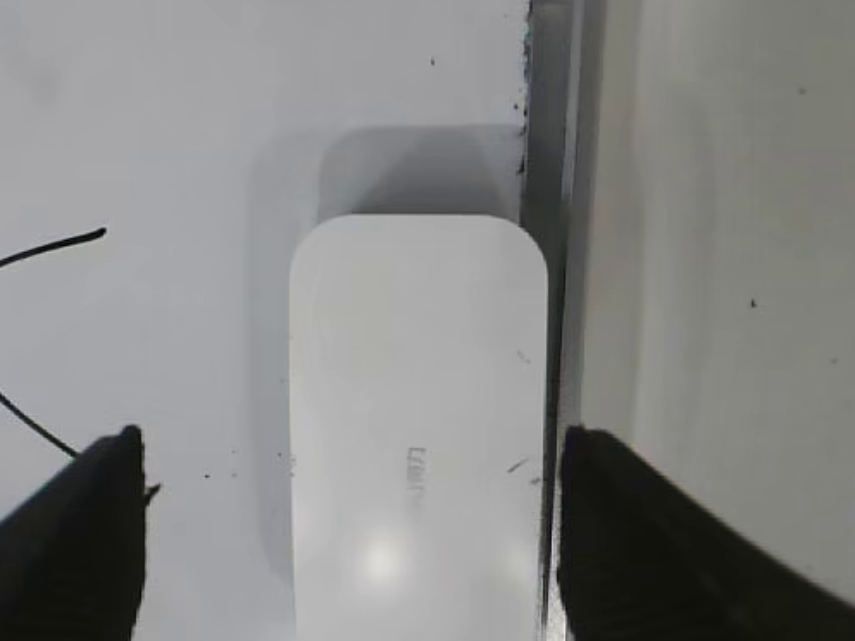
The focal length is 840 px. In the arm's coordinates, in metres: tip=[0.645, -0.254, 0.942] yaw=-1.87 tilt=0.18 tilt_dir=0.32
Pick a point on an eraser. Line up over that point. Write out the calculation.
Eraser: at (418, 464)
Going straight down, the gripper lands at: (378, 323)
Gap right in the picture ≈ 0.010 m
Gap up in the picture ≈ -0.033 m
Picture right, in the arm's axes = (cos(yaw), sin(yaw)) = (cos(-1.87), sin(-1.87)) = (-0.295, -0.956)
Picture up, in the arm's axes = (-sin(yaw), cos(yaw)) = (0.956, -0.295)
Move = gap right × picture right + gap up × picture up = 0.010 × (-0.295, -0.956) + (-0.033) × (0.956, -0.295) = (-0.034, 0.000) m
New position = tip + move = (0.645, -0.254) + (-0.034, 0.000) = (0.611, -0.254) m
Distance to move = √((-0.034)² + 0.000²) = 0.034 m
Lined up before moving (within 0.02 m)? 0.034 ≥ 0.02, so no
